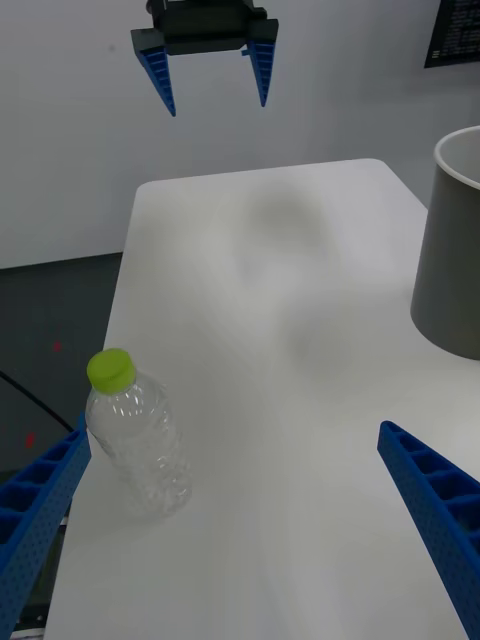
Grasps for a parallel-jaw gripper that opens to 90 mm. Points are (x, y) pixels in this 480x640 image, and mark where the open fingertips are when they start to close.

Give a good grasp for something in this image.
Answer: [[94, 442], [148, 354]]

